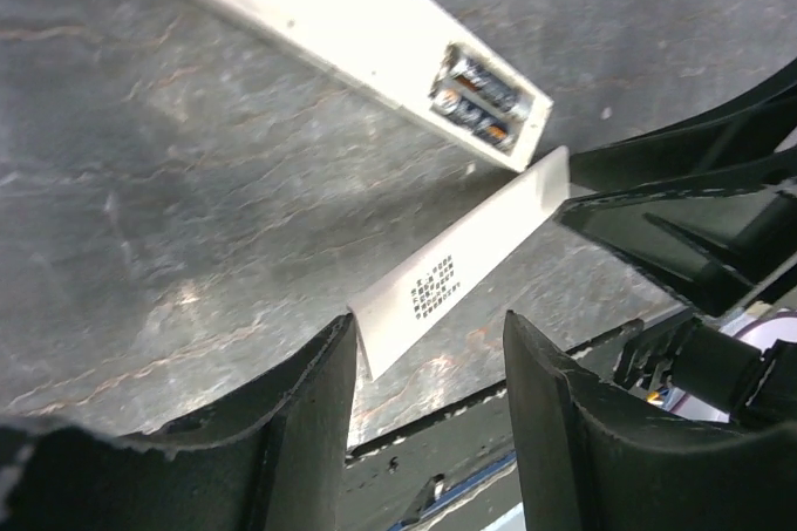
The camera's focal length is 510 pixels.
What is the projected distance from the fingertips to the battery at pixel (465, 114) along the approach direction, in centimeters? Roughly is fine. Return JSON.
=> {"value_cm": 6}
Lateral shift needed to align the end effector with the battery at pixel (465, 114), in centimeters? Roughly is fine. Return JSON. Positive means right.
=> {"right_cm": 1}
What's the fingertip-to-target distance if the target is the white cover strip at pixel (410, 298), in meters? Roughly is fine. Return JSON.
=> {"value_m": 0.02}
